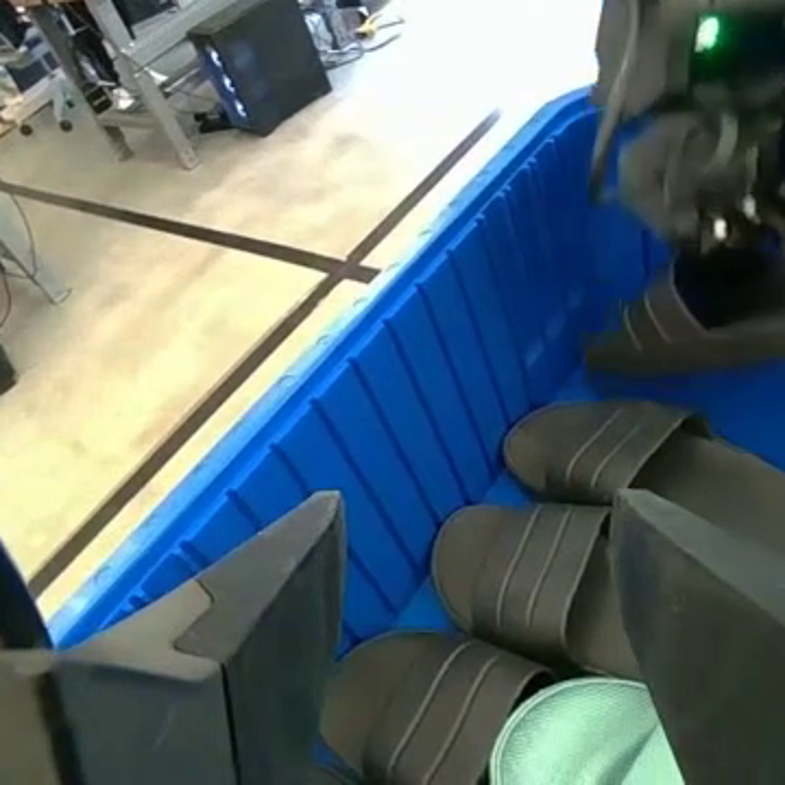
How far does the hand have to reach forward to get level with the strap at (467,679)? Use a full sentence.
Depth-wise, along the approach, the strap at (467,679) lies in front of the fingers by 0.203 m.
Relative to the claw's center line in the wrist camera, how far up or down is the strap at (467,679)? Use a full sentence.
Relative to where the jaws point in the wrist view, the strap at (467,679) is 0.211 m down.
